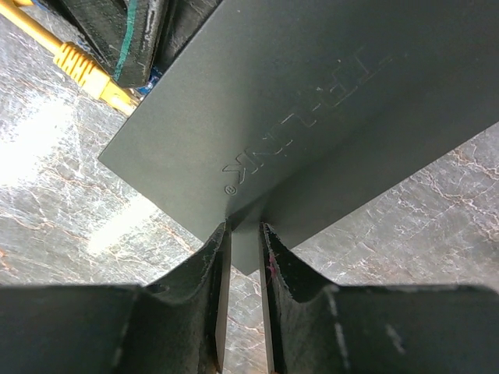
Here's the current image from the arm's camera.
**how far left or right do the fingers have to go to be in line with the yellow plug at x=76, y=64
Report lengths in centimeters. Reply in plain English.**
Roughly 6.9 centimeters left.

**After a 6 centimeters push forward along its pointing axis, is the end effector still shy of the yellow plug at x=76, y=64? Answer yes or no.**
no

